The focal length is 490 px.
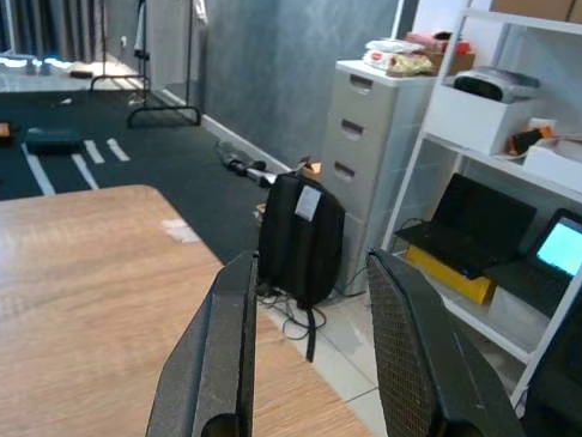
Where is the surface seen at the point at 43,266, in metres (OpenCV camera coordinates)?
(-0.241, 0.047, 0.456)

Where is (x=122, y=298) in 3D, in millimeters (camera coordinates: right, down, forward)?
(-153, 72, 431)

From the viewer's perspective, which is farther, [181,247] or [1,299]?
[181,247]

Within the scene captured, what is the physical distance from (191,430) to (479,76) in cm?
131.3

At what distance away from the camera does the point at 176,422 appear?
0.217 feet

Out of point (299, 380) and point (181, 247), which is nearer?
point (299, 380)

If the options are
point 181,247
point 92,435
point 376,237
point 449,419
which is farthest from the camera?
point 376,237

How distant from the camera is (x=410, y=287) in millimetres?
90

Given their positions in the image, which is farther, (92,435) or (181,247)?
(181,247)

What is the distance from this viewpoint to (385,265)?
100 mm

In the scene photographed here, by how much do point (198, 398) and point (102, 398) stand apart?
306 millimetres

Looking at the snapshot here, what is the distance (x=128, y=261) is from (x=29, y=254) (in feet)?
0.326

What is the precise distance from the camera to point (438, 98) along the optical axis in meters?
1.296

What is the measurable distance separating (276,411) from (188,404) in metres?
0.298

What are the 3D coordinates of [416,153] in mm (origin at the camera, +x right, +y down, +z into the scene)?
(352, -185, 1389)

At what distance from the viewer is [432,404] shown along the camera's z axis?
0.069m

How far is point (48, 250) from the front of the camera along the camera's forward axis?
18.97 inches

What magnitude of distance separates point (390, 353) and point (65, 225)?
0.518 metres

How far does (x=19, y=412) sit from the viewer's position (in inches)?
12.24

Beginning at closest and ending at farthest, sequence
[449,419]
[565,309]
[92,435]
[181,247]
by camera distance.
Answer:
[449,419]
[92,435]
[181,247]
[565,309]

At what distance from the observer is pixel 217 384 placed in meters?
0.069

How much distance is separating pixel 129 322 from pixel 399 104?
111.6cm

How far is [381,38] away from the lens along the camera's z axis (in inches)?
70.63
